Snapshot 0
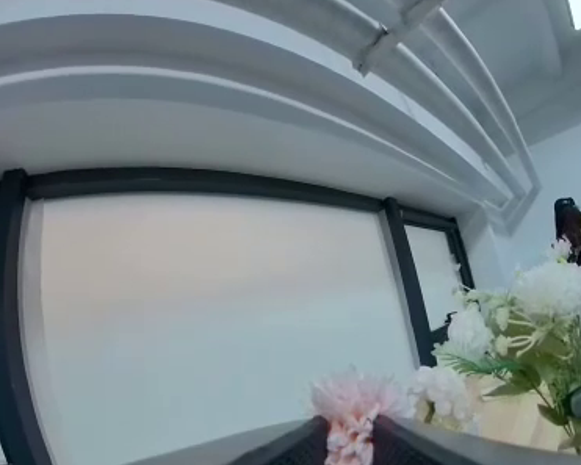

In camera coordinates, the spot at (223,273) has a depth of 84 cm.
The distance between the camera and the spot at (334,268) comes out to 106 cm.
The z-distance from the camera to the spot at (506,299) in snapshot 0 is 14 cm.
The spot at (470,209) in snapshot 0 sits 159 cm from the camera.
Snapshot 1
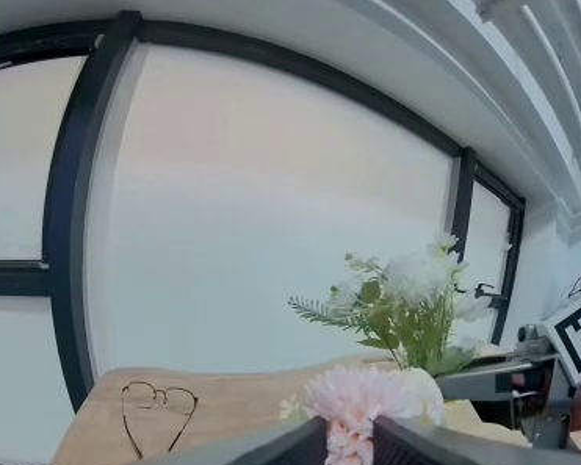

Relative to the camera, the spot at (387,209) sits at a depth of 105 cm.
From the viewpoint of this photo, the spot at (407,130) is 110 cm away.
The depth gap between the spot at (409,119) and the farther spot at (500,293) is 32 cm.
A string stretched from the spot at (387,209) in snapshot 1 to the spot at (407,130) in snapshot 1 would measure 43 cm.
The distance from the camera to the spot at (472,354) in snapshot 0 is 13 cm.
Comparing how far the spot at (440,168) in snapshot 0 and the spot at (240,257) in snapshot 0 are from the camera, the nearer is the spot at (240,257) in snapshot 0.
